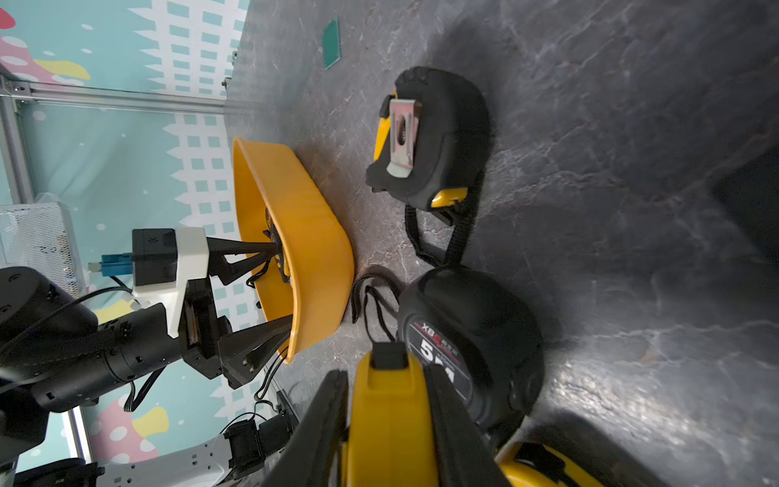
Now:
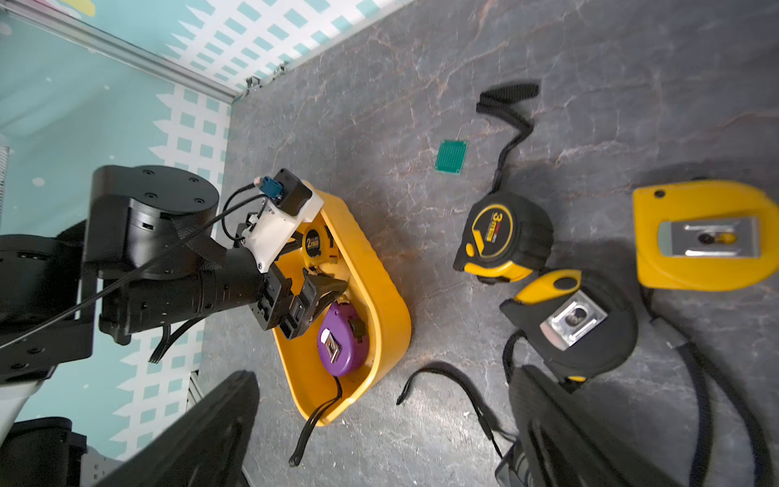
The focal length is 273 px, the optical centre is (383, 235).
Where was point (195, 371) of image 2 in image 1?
hidden
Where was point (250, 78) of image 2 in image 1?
[224, 81]
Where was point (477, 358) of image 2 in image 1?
[393, 248]
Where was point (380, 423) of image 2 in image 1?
[354, 348]
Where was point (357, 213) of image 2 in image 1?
[297, 155]
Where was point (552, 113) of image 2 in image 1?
out of view
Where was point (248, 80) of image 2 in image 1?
[224, 83]
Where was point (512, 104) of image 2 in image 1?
out of view
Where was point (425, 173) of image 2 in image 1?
[321, 77]
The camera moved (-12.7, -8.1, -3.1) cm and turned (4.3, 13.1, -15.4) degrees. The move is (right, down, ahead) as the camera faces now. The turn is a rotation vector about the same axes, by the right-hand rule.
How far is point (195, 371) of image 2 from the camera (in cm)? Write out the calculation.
Same point in image 1: hidden, so can't triangulate
Estimated depth ≈ 76.8 cm
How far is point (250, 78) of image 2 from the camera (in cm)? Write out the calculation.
Same point in image 1: (224, 81)
Lens distortion: small, but non-square pixels can throw off triangulation
Estimated depth ≈ 66.0 cm
